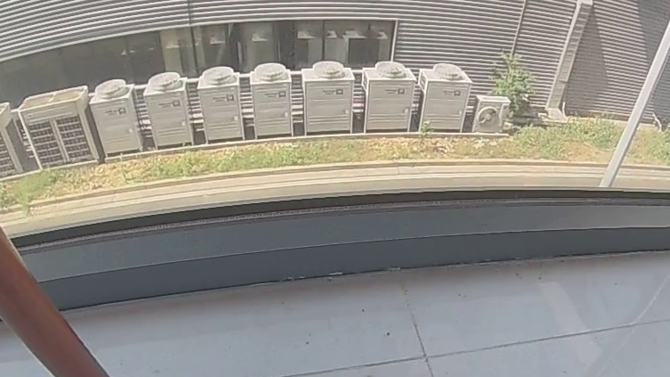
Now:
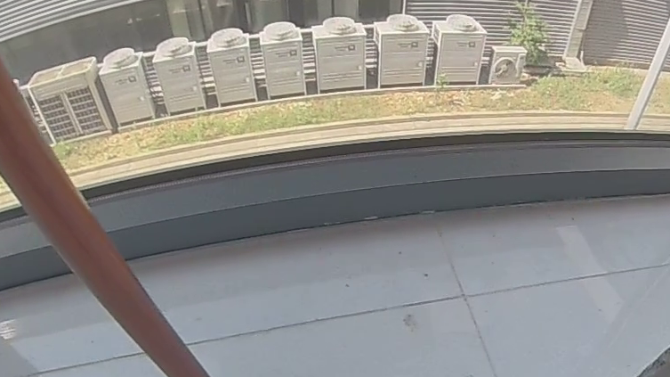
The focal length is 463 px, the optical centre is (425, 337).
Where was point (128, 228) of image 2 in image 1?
[93, 274]
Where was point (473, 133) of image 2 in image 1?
[449, 183]
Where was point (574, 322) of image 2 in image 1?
out of view
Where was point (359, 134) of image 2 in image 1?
[335, 180]
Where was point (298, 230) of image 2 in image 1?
[269, 274]
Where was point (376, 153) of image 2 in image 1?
[351, 200]
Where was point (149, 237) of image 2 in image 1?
[119, 274]
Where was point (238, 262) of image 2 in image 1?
[206, 304]
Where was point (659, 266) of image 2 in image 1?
[630, 322]
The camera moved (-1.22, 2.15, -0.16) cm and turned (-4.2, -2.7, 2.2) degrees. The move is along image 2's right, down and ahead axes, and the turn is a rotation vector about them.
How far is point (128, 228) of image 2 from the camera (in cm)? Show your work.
In image 1: (93, 274)
Lens distortion: too large to triangulate
Depth by eye: about 46.9 cm
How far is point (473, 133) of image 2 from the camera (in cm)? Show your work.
In image 1: (449, 183)
Lens distortion: too large to triangulate
Depth by eye: about 60.6 cm
